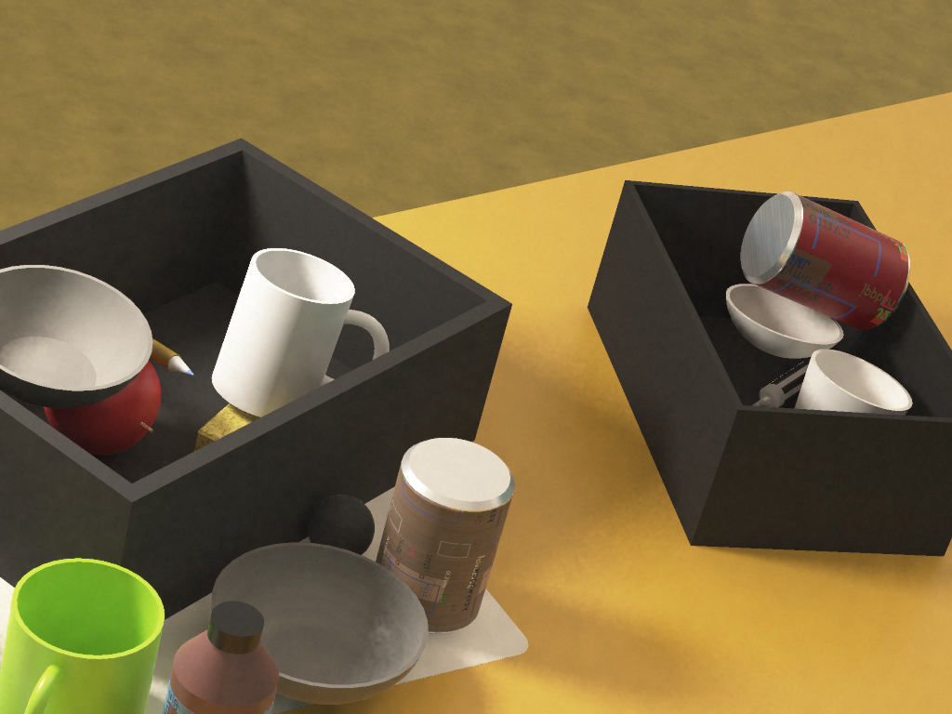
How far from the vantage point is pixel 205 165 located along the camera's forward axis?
1.784 metres

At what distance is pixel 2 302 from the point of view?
1610 millimetres

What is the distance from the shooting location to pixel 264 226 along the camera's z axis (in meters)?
1.825

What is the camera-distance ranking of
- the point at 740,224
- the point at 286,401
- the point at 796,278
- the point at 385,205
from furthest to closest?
1. the point at 385,205
2. the point at 740,224
3. the point at 796,278
4. the point at 286,401

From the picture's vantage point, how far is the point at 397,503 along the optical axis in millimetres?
1559

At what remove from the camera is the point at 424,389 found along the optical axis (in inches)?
65.97

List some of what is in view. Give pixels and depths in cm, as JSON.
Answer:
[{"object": "bottle", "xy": [224, 667], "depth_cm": 136.6}, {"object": "can", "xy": [446, 527], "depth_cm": 153.9}]

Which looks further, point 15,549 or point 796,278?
point 796,278

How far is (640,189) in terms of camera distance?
191.0cm

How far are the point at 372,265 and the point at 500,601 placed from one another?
0.281m

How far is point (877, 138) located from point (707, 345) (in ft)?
2.252

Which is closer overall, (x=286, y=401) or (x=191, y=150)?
(x=286, y=401)

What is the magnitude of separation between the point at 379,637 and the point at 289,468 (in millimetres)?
123

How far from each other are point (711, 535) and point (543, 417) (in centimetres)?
16.9

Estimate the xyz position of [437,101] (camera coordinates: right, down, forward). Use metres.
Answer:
(-0.057, -0.376, 3.621)

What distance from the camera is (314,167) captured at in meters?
3.378

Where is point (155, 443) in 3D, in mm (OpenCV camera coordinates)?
(-220, 60, 1689)

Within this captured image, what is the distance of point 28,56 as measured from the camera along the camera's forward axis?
136.10 inches
